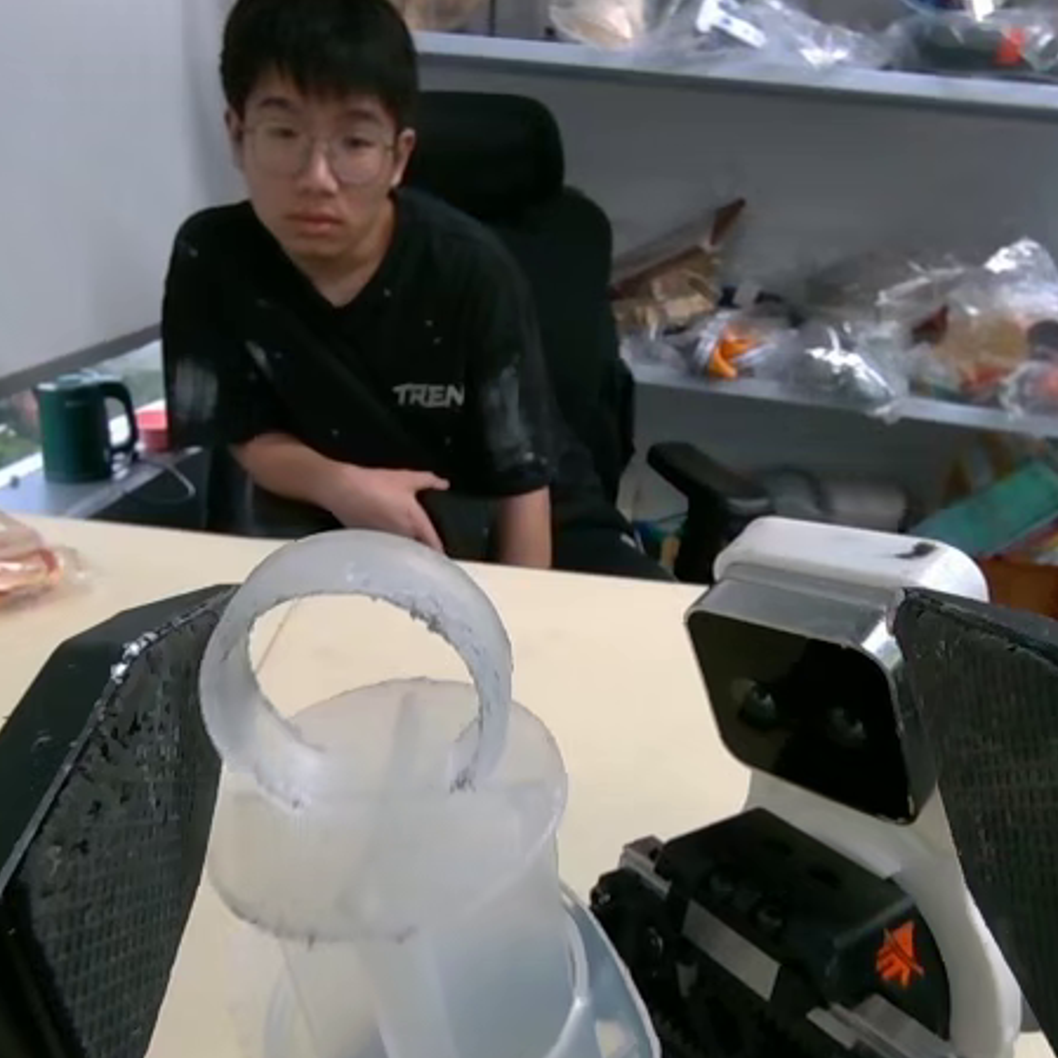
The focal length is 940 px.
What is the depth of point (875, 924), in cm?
15.1
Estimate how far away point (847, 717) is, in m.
0.155
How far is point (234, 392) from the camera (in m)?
1.046
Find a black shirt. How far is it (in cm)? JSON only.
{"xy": [418, 375], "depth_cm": 101.4}
